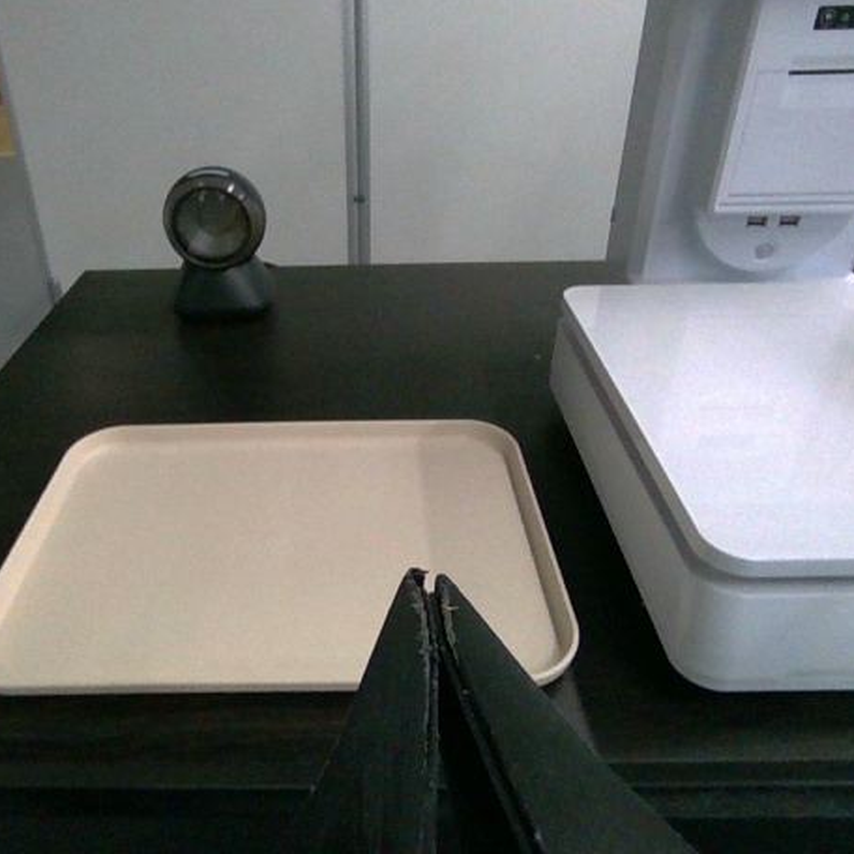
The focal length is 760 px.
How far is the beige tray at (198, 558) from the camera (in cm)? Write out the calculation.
Physical span ~ 30.1 cm
Opposite edges: (6, 561), (551, 553)
Span in pixels = sqrt((551 - 6)**2 + (561 - 553)**2) = 545 px
Distance from the camera = focal length * physical span / span in pixels = 760 * 30.1 / 545 = 42.0 cm
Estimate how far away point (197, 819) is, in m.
0.331
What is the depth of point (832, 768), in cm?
31.8
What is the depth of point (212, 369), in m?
0.625
